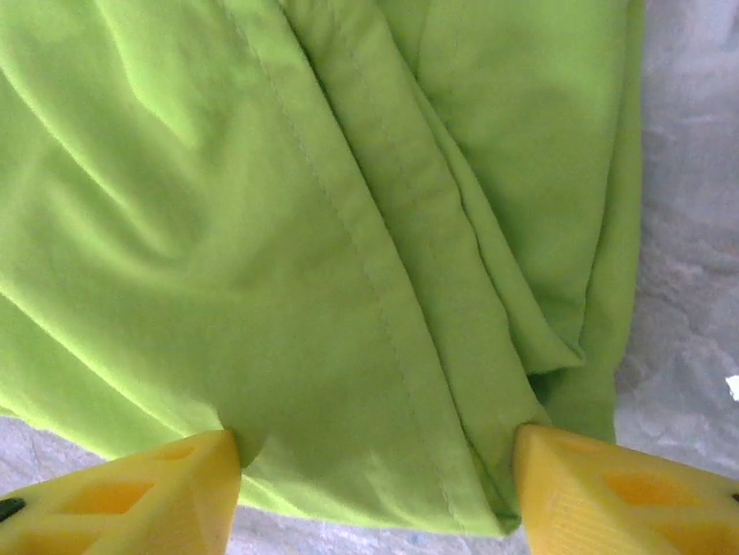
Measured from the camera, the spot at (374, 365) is 3.5 inches away.
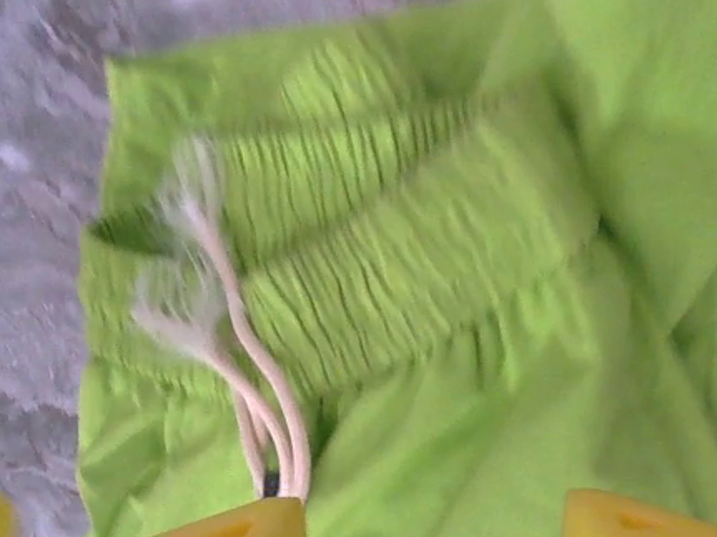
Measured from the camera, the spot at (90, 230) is 10.1 inches away.
